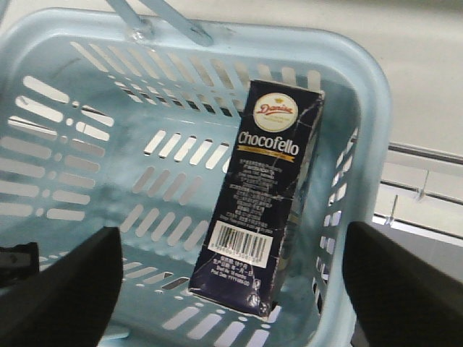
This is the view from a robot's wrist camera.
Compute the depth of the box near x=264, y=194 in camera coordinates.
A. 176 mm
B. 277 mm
A
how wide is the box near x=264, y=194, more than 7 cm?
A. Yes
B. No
B
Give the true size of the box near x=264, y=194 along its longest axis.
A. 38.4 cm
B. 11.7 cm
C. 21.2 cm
B
